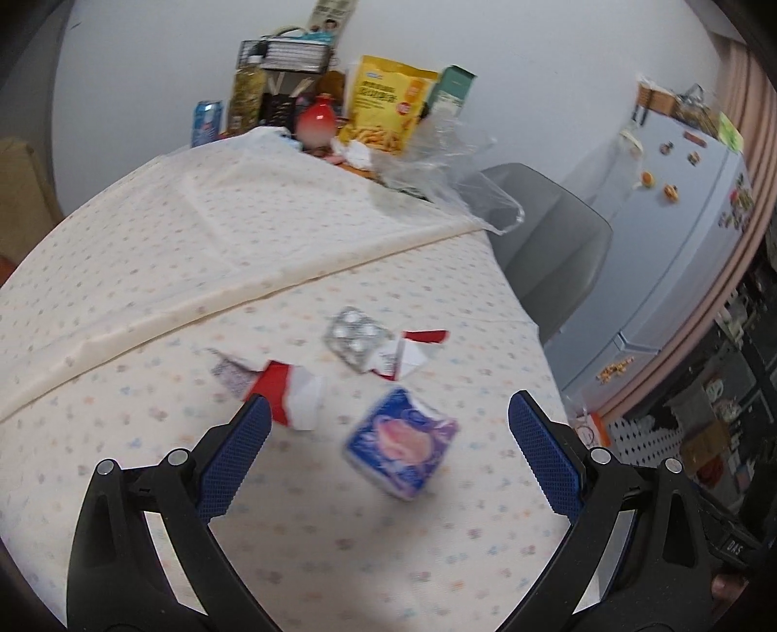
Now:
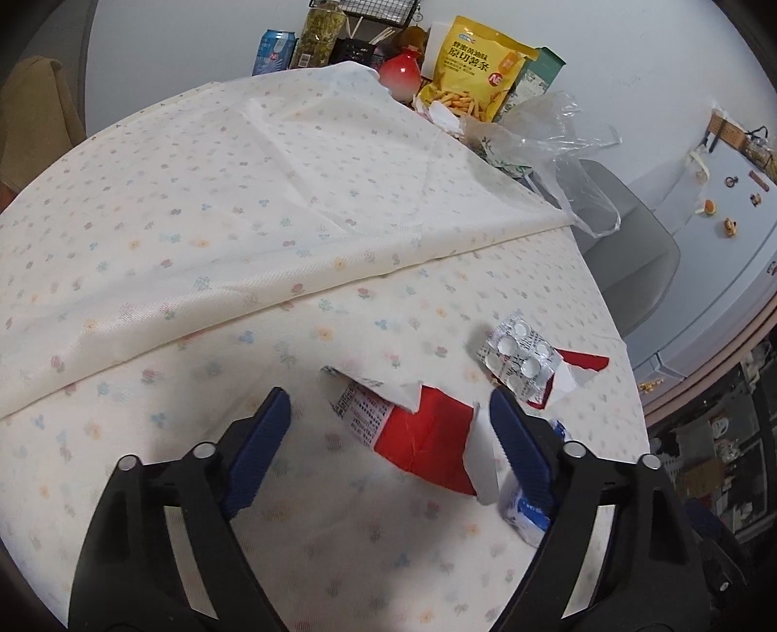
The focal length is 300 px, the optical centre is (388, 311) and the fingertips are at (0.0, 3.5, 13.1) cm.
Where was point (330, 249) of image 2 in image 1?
[221, 283]
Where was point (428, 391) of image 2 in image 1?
[276, 364]
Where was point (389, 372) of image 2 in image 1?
[259, 357]
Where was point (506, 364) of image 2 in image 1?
[341, 344]
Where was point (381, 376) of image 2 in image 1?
[253, 359]
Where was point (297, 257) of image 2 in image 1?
[201, 291]
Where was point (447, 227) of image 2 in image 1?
[318, 255]
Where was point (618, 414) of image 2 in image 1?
[508, 385]
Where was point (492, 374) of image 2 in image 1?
[339, 354]
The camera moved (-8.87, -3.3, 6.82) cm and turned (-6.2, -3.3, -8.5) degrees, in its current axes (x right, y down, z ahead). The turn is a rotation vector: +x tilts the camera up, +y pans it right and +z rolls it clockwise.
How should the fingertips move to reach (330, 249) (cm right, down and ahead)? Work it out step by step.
Same point in image 1: (221, 283)
Lens distortion: too large to triangulate
Depth ≈ 15.8 cm
Right of the camera = (x - centre x) * depth / focal length = (330 - 388) * 15.8 / 300 = -3.1 cm
Down from the camera = (y - centre y) * depth / focal length = (249 - 311) * 15.8 / 300 = -3.3 cm
Offset = (right, down, depth) - fingertips = (-3.1, -3.3, 15.8) - (0.0, 3.5, 13.1) = (-3.1, -6.8, 2.7) cm
Between the fingers? no
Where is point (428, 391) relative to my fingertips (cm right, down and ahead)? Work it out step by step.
Same point in image 1: (276, 364)
Lens distortion: too large to triangulate
Depth ≈ 14.1 cm
Right of the camera ≈ 2.0 cm
Down from the camera ≈ 3.9 cm
Offset = (right, down, depth) - fingertips = (2.0, 3.9, 14.1) - (0.0, 3.5, 13.1) = (2.0, 0.4, 1.0) cm
Between the fingers? maybe
